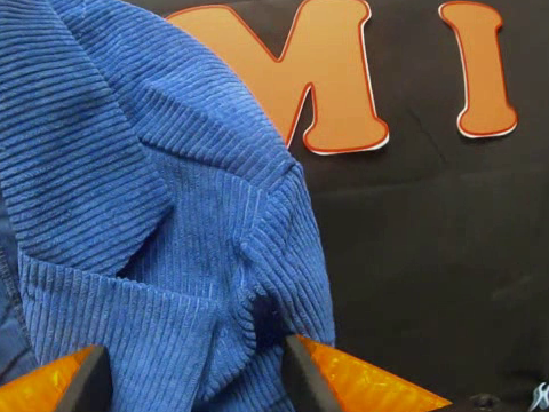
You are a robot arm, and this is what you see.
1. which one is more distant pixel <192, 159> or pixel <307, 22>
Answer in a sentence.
It would be pixel <307, 22>.
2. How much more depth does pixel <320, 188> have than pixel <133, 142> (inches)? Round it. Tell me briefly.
19 in farther.
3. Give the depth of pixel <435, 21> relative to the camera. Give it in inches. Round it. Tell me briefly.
Maybe 23 in.
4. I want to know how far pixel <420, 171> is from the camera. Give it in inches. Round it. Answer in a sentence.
It's roughly 25 in from the lens.
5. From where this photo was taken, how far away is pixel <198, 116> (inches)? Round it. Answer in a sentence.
It's about 6 in away.
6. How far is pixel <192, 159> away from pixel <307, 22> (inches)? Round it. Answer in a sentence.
That's roughly 21 in.
